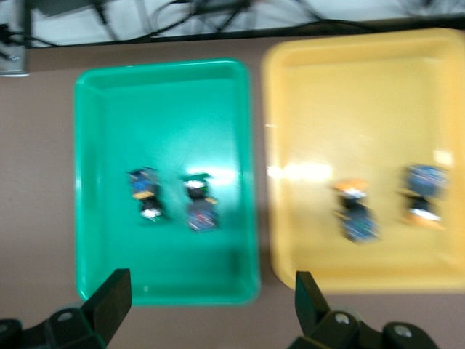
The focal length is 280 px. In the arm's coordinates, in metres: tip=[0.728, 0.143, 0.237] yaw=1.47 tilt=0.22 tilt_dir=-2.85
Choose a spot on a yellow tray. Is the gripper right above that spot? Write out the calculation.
Yellow tray: at (365, 107)
Going straight down, the gripper lands at: (239, 232)
Error right in the picture ≈ 0.181 m
Error up in the picture ≈ 0.171 m
Picture right, in the arm's axes = (cos(yaw), sin(yaw)) = (cos(1.47), sin(1.47)) = (0.101, 0.995)
Picture up, in the arm's axes = (-sin(yaw), cos(yaw)) = (-0.995, 0.101)
Move = error right × picture right + error up × picture up = 0.181 × (0.101, 0.995) + 0.171 × (-0.995, 0.101) = (-0.152, 0.197) m
Target = tip + move = (0.728, 0.143) + (-0.152, 0.197) = (0.576, 0.340) m
Distance to move = √((-0.152)² + 0.197²) = 0.249 m
Lined up (within 0.02 m)? 0.249 ≥ 0.02, so no
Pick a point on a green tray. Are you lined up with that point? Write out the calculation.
Green tray: at (175, 119)
Going straight down, the gripper lands at: (239, 232)
Error right in the picture ≈ -0.091 m
Error up in the picture ≈ 0.165 m
Picture right, in the arm's axes = (cos(yaw), sin(yaw)) = (cos(1.47), sin(1.47)) = (0.101, 0.995)
Picture up, in the arm's axes = (-sin(yaw), cos(yaw)) = (-0.995, 0.101)
Move = error right × picture right + error up × picture up = -0.091 × (0.101, 0.995) + 0.165 × (-0.995, 0.101) = (-0.173, -0.074) m
Target = tip + move = (0.728, 0.143) + (-0.173, -0.074) = (0.555, 0.069) m
Distance to move = √((-0.173)² + (-0.074)²) = 0.188 m
Lined up (within 0.02 m)? 0.188 ≥ 0.02, so no
